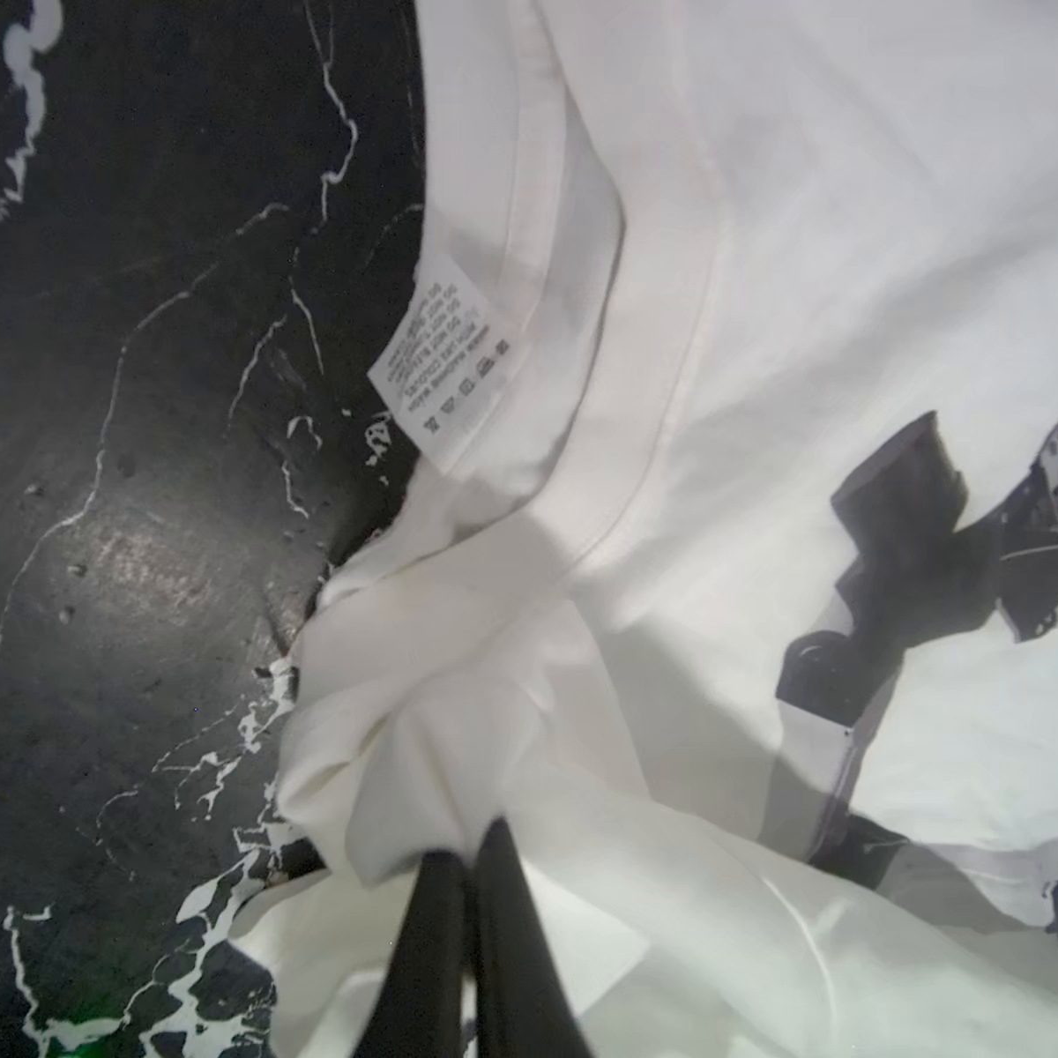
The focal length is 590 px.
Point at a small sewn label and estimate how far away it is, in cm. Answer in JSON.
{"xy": [441, 372], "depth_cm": 13.8}
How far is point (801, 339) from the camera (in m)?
0.142
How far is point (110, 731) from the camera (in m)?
0.150
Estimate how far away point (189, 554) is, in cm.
14.1
